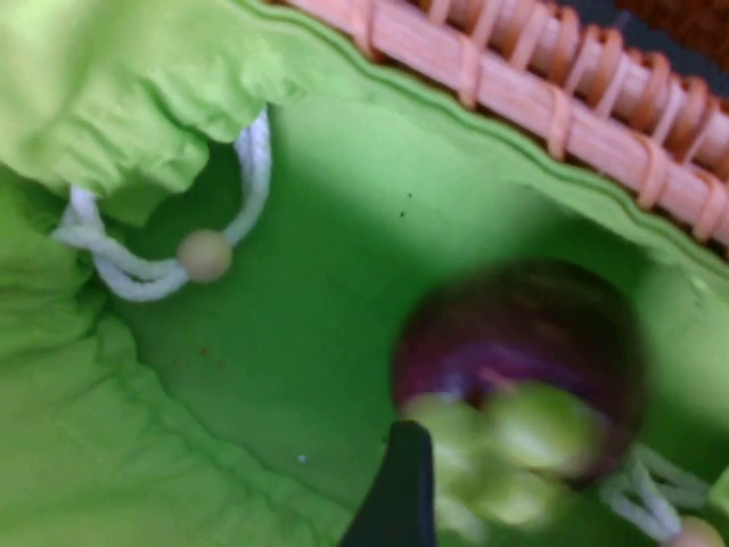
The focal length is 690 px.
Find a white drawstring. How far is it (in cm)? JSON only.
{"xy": [679, 490], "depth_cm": 20.1}
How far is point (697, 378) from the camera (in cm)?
20.0
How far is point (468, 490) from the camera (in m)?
0.164
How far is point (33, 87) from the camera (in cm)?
15.3
